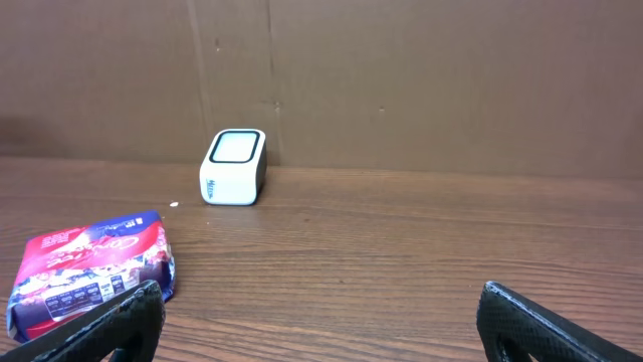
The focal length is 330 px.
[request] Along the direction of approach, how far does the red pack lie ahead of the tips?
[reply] 6.8 inches
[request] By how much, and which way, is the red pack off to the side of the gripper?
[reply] Left: 8.7 inches
